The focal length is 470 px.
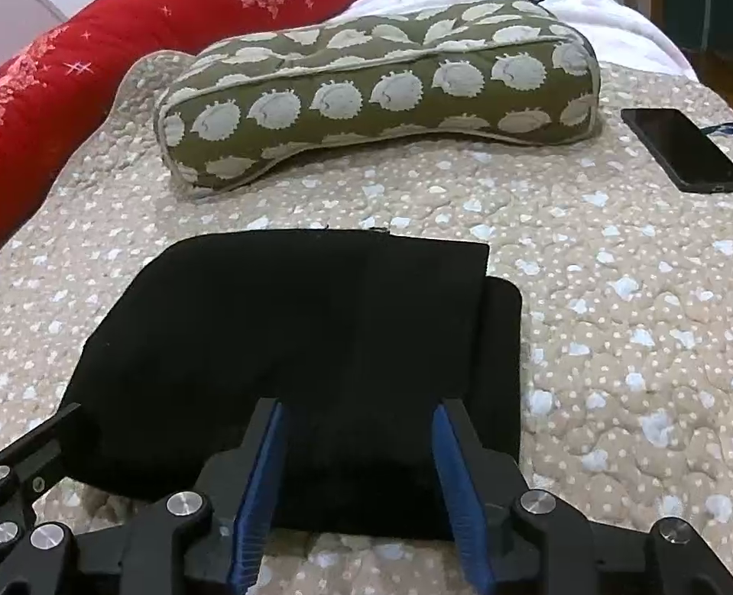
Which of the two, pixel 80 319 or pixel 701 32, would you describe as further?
pixel 701 32

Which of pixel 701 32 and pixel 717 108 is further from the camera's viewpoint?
pixel 701 32

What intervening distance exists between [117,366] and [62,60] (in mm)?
515

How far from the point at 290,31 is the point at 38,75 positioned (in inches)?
13.14

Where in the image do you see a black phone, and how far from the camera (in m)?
(685, 149), 0.341 m

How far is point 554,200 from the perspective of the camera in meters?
0.32

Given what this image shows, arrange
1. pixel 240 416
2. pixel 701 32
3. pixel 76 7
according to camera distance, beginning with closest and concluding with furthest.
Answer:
pixel 240 416
pixel 76 7
pixel 701 32

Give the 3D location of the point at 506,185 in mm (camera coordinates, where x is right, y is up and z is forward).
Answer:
(105, 83, 336)

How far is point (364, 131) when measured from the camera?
376 millimetres

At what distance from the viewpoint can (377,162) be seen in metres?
0.39

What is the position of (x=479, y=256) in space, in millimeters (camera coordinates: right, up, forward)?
(51, 18, 208)

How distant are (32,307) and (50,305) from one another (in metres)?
0.02

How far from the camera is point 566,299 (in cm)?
24.8

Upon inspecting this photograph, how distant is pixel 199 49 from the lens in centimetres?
61.7

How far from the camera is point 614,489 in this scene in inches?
6.58

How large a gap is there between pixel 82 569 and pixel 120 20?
2.337ft

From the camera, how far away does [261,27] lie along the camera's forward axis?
740mm

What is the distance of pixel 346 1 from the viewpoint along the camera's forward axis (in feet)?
3.27
